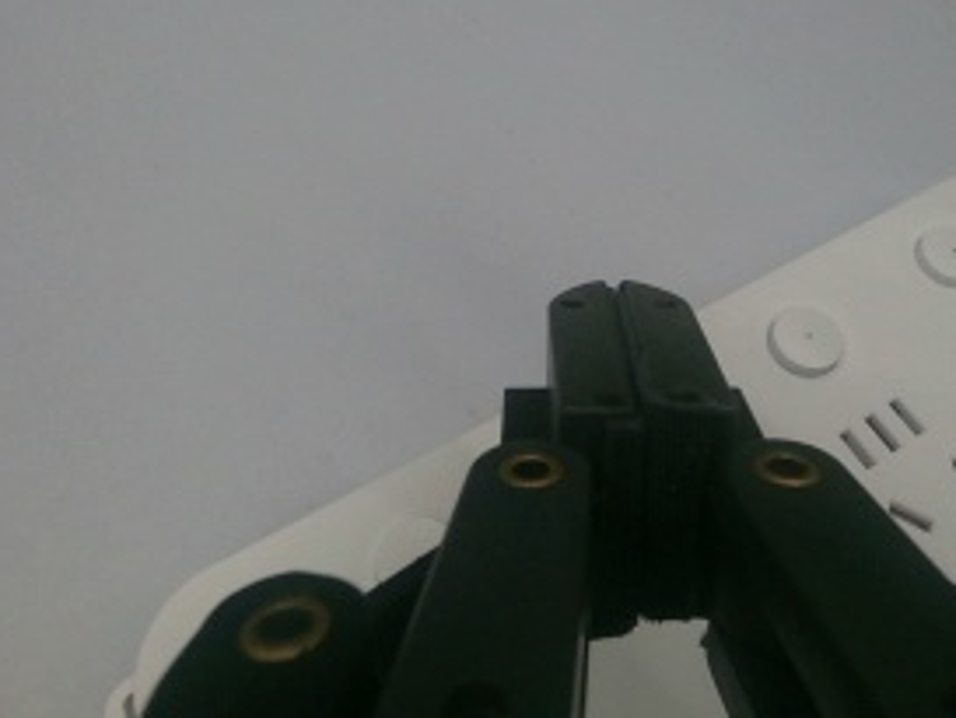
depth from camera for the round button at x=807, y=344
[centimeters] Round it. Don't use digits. Fifteen centimetres.
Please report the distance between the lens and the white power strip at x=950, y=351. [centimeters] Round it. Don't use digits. Fifteen centimetres.
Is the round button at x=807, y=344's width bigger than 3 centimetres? No.
